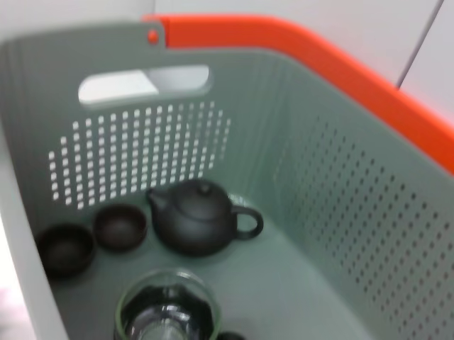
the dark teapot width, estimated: 8.6 cm
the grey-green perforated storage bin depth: 37.0 cm
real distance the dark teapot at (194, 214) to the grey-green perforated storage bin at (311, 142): 11.8 cm
